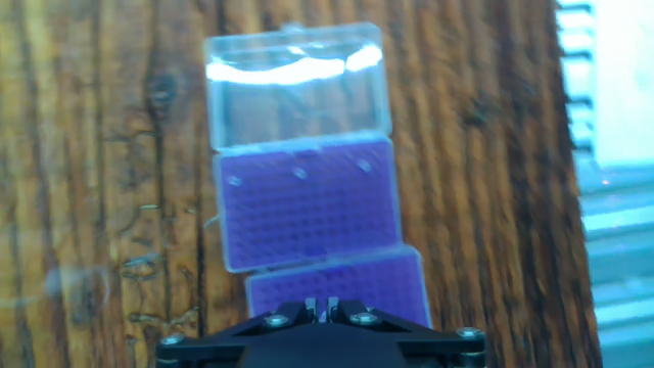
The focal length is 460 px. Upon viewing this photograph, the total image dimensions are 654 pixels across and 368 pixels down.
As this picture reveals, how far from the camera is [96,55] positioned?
0.350 metres

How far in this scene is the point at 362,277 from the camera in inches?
12.53

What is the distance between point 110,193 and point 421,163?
0.240 meters

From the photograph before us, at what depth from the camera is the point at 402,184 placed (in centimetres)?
36.5

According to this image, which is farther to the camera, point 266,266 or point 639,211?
point 639,211

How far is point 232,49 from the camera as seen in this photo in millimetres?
351

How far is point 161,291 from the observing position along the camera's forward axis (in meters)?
0.355

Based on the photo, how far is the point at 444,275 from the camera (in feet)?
1.205

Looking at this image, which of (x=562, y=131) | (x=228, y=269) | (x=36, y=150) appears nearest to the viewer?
(x=228, y=269)

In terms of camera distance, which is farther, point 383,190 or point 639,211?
point 639,211

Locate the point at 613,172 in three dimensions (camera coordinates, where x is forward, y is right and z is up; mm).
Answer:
(375, 229, 6)

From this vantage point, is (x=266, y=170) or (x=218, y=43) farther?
(x=218, y=43)

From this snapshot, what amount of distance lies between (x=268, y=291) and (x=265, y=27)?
0.651 ft

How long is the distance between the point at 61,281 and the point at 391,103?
28.6 cm

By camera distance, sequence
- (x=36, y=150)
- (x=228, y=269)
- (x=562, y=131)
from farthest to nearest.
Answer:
(x=562, y=131) → (x=36, y=150) → (x=228, y=269)

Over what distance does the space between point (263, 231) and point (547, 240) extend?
0.747 feet

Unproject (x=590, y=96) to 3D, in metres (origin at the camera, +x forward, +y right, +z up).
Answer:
(0.373, 0.209, 0.067)

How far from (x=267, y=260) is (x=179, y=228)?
8.6 cm

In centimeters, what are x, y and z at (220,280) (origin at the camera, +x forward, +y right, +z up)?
(35.7, -8.5, -7.8)

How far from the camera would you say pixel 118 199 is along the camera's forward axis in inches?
13.87

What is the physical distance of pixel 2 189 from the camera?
1.135ft

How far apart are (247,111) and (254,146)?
2.7cm

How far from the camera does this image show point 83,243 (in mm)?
351
